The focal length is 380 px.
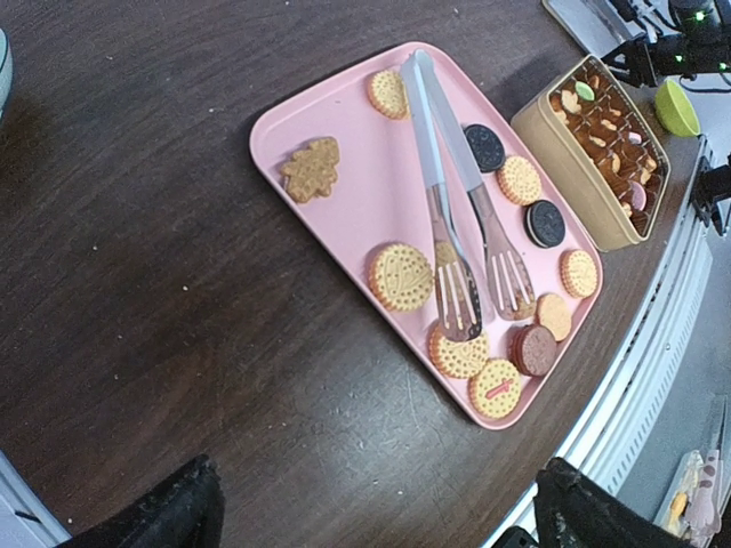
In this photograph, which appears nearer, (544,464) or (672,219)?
(544,464)

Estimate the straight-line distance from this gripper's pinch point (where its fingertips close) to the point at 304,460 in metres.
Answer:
0.17

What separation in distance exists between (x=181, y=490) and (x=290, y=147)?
0.24 m

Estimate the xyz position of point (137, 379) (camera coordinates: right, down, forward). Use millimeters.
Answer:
(-151, 60, 208)

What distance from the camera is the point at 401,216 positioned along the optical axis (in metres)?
0.29

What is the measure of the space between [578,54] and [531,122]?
0.873 ft

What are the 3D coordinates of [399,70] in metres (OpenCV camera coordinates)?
(0.021, -0.193, 0.308)

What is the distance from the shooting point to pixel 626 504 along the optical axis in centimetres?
34.1

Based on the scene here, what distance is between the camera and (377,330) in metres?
0.27

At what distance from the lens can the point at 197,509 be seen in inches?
3.07

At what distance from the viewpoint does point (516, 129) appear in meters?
0.35

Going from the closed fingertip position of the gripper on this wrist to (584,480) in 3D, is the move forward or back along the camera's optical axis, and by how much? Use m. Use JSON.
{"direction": "back", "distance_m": 0.018}

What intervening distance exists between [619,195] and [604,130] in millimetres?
78

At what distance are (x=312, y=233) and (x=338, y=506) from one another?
0.635ft

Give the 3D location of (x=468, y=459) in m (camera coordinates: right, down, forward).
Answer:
(0.074, 0.139, 0.280)

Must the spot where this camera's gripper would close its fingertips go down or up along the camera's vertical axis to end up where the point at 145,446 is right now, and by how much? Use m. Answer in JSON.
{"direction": "down", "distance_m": 0.050}

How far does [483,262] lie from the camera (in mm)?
311

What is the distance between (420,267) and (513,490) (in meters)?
0.21

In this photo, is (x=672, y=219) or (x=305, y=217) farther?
(x=672, y=219)

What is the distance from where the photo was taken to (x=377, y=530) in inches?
9.67

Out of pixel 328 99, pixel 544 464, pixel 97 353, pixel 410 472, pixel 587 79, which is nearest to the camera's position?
pixel 97 353

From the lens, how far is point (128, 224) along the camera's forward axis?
0.722ft

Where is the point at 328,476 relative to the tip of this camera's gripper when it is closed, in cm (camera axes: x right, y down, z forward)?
(-3.3, 7.8, 14.8)

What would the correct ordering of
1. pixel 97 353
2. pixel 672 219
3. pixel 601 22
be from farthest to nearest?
pixel 601 22 → pixel 672 219 → pixel 97 353

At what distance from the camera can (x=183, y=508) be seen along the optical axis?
7.2cm

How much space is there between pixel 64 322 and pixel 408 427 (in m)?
0.25

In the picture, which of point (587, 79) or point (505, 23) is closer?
point (587, 79)
